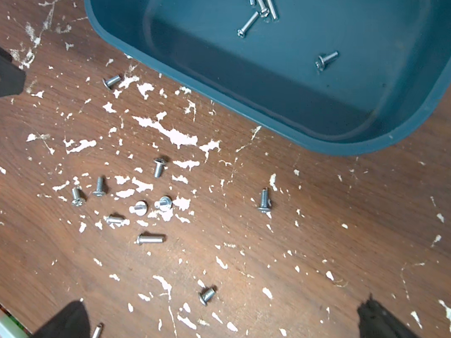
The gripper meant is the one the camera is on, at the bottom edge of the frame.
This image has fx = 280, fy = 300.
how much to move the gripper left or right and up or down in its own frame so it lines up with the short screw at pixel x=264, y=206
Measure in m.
Right 0.033 meters, then down 0.040 meters.

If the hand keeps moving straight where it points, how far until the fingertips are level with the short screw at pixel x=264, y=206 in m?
About 0.117 meters.

